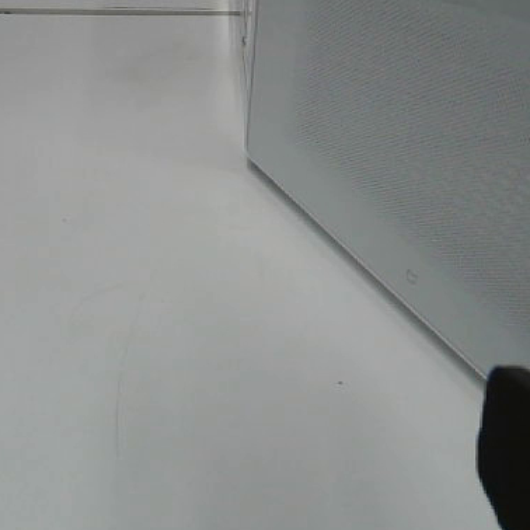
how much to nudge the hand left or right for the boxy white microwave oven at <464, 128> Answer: right by 0.129 m
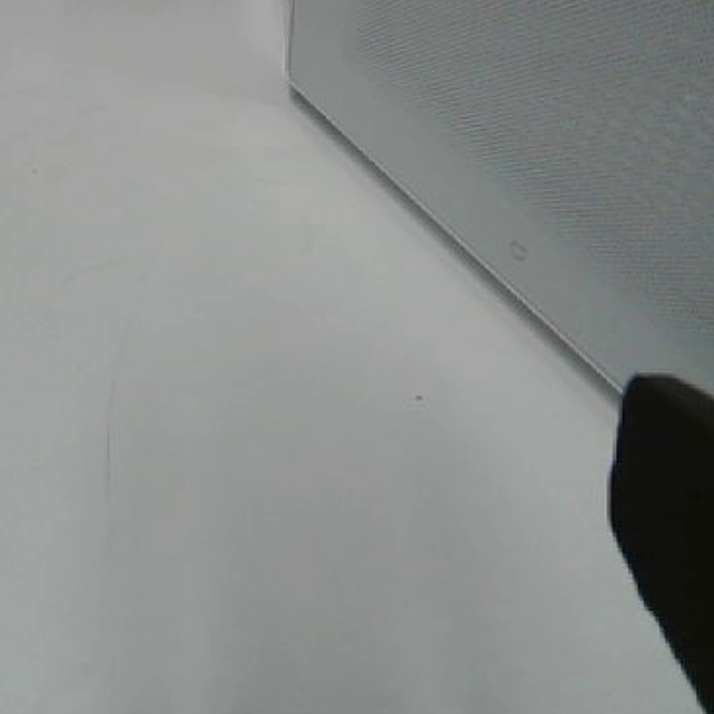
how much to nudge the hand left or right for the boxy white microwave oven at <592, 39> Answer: right by 0.128 m
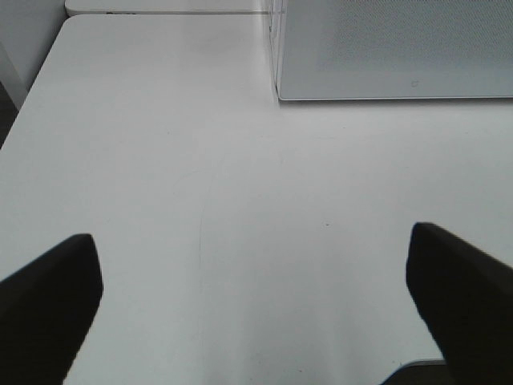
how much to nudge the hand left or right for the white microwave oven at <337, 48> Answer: right by 0.102 m
